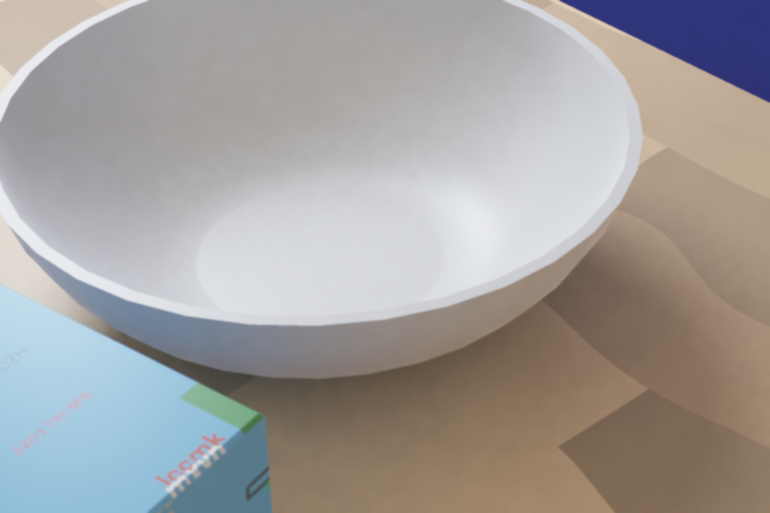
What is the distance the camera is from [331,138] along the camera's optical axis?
0.440 meters

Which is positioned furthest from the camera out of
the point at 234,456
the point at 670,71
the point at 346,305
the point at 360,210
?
the point at 670,71

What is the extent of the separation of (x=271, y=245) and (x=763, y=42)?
0.723ft

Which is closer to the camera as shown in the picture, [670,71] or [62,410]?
[62,410]

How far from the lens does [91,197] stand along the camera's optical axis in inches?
15.93

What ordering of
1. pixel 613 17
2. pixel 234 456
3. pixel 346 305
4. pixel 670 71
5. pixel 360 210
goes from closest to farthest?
1. pixel 234 456
2. pixel 346 305
3. pixel 360 210
4. pixel 670 71
5. pixel 613 17

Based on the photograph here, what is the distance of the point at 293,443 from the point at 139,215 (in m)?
0.085

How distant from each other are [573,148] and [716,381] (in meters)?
0.069

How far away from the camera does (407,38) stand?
0.440 metres

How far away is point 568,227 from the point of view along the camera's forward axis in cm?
38.5

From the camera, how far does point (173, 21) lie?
432mm

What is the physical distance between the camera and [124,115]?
0.423m

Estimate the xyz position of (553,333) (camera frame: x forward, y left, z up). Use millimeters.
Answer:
(388, -40, -18)

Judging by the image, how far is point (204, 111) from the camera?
436 mm

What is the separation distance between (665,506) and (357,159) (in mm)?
140

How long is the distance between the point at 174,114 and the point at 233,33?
28 mm

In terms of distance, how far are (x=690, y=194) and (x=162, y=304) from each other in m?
0.167

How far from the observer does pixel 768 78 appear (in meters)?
0.554

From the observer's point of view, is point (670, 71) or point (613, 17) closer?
point (670, 71)

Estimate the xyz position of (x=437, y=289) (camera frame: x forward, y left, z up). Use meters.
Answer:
(0.395, -0.013, -0.008)

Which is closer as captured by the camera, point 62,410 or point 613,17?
point 62,410

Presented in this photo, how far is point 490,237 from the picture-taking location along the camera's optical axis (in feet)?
1.338

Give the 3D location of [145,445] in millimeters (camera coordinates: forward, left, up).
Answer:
(254, 37, -30)
